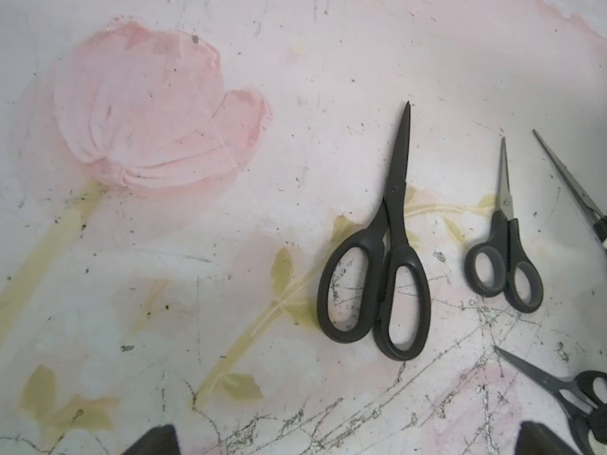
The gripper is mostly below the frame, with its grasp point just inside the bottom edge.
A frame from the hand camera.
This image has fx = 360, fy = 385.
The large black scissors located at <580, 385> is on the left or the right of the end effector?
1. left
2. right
2. right
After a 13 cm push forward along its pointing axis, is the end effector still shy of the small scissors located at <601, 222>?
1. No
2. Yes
2. Yes
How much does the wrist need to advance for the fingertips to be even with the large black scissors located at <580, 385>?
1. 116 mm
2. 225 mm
1. 116 mm
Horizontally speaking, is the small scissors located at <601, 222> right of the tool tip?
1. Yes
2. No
1. Yes
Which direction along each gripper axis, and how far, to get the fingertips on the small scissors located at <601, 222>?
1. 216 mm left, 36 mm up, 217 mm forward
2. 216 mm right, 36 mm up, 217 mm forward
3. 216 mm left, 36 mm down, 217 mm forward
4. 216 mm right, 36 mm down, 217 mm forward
4. 216 mm right, 36 mm down, 217 mm forward
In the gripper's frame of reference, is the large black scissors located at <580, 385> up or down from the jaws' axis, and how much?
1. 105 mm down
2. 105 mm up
1. 105 mm down
